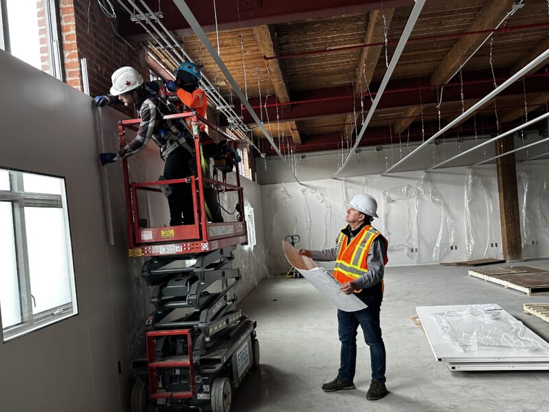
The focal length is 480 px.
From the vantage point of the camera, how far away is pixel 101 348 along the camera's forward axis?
3.75 m

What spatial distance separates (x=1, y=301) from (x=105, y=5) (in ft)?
11.6

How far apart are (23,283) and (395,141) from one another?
13.6 meters

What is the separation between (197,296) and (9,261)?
1.53m

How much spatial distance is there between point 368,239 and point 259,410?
5.75 feet

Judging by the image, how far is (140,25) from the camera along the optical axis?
500 centimetres

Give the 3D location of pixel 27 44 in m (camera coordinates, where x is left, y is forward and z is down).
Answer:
(2.13, 4.09, -1.39)

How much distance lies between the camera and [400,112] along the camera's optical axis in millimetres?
12105

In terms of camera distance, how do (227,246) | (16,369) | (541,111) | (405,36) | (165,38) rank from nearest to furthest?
(16,369) < (405,36) < (227,246) < (165,38) < (541,111)

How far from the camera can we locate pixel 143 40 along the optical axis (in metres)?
5.67

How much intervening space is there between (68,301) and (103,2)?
10.5 ft

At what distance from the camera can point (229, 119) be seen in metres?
9.00

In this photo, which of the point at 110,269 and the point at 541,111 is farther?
the point at 541,111

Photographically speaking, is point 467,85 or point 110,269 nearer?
point 110,269

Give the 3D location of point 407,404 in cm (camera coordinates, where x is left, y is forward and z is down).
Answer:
(-112, 408, 168)

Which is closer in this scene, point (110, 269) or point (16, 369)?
point (16, 369)

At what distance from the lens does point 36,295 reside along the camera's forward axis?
317 centimetres

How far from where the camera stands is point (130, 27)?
5.29m

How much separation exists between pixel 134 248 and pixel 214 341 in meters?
1.13

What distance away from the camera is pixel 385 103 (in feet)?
32.0

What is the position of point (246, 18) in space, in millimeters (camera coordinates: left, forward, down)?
(295, 5053, -1935)

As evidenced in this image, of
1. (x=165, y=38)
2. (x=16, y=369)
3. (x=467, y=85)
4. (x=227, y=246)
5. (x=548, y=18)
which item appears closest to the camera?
(x=16, y=369)

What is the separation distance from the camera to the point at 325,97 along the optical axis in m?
9.52
